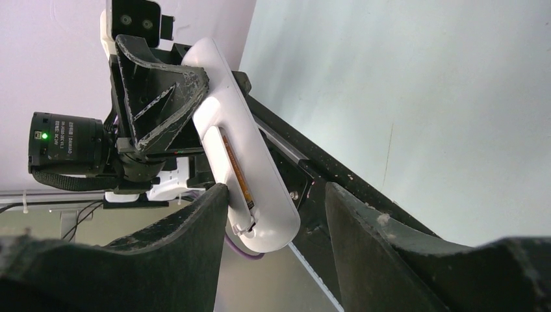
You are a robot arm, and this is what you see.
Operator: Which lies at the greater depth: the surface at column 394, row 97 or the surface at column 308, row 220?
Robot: surface at column 308, row 220
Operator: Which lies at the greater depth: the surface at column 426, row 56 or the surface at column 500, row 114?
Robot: surface at column 426, row 56
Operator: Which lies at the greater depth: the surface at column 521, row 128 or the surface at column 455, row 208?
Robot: surface at column 455, row 208
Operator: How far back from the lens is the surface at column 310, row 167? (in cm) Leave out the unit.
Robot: 40.6
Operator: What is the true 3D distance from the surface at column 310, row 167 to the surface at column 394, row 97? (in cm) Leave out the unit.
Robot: 15.3
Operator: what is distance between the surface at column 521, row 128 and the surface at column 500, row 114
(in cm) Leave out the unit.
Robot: 1.8
